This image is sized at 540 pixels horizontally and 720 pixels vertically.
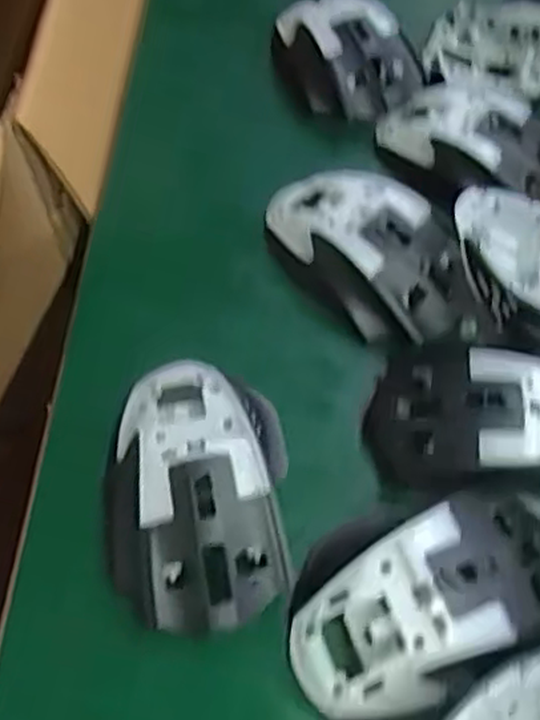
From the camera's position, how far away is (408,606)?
1.028 feet

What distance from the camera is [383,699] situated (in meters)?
0.308

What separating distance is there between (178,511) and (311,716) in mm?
93

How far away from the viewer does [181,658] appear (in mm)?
334

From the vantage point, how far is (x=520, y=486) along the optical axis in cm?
33.9

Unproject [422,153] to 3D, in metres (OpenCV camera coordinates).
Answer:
(0.085, -0.115, 0.418)

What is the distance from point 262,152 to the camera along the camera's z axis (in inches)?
18.68

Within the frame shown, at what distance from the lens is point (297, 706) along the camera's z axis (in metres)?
0.319

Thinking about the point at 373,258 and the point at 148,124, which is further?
the point at 148,124

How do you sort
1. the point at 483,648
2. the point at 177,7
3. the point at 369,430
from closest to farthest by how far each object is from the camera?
1. the point at 483,648
2. the point at 369,430
3. the point at 177,7

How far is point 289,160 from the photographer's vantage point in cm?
46.4

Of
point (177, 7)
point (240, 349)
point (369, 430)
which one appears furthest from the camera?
point (177, 7)

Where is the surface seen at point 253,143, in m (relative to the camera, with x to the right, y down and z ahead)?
(-0.011, -0.137, 0.476)

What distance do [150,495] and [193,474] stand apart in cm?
1.9

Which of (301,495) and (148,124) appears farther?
(148,124)

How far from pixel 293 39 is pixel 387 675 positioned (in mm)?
355

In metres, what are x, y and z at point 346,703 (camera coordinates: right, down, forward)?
(0.030, 0.129, 0.311)

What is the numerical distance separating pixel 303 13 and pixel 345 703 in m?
0.371

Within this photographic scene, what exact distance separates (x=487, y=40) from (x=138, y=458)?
12.85 inches

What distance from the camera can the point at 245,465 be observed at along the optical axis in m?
0.326

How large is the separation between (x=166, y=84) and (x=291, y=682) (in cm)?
34.4

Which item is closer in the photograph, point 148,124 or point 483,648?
point 483,648

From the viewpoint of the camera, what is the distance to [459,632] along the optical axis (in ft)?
1.013
